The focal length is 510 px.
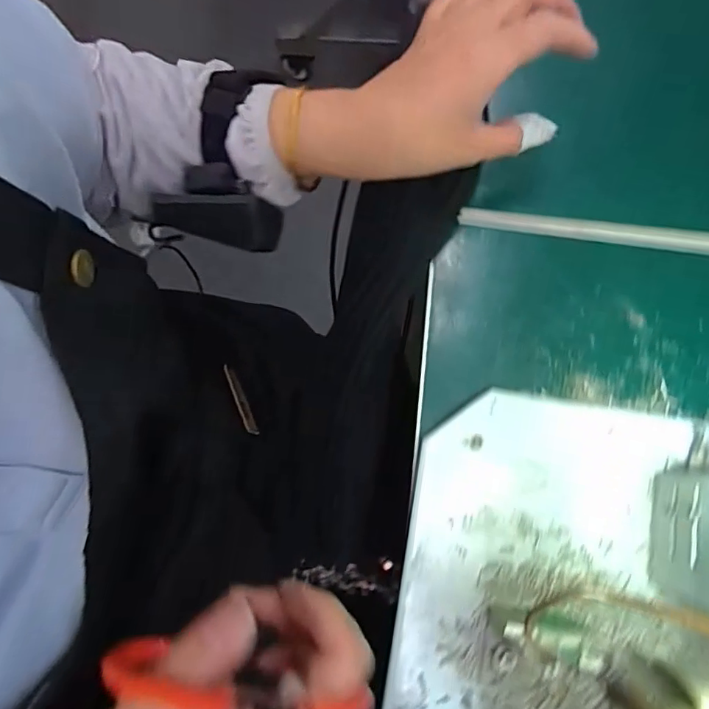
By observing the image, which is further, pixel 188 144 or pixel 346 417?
pixel 346 417

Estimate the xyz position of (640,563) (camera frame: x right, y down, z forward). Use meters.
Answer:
(0.158, 0.115, 0.258)

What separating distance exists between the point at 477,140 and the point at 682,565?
0.821ft

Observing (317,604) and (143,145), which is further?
(143,145)

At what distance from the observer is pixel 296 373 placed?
447mm

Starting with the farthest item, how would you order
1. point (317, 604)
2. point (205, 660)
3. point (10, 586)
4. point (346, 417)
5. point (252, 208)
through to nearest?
point (346, 417) > point (252, 208) > point (10, 586) > point (317, 604) > point (205, 660)

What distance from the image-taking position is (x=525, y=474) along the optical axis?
272 mm

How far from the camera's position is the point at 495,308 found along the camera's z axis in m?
0.308

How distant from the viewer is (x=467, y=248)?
0.320m

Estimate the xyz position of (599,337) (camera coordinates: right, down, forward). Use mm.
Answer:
(155, -11, 301)

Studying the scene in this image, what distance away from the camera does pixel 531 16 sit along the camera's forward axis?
251 millimetres

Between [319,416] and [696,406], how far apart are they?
28.2 cm

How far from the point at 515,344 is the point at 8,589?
0.275 meters

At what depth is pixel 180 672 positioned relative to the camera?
16.5 centimetres

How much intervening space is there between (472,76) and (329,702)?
28.4 centimetres

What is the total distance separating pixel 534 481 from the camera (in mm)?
271

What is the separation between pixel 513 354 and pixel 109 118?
0.266 meters

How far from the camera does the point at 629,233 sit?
0.315 metres

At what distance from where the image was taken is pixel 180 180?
1.041 ft

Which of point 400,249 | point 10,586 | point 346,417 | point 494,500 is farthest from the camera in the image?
point 346,417

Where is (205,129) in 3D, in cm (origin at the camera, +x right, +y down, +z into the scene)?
(-7.9, -12.5, 30.0)

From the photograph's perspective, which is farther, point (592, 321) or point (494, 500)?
point (592, 321)
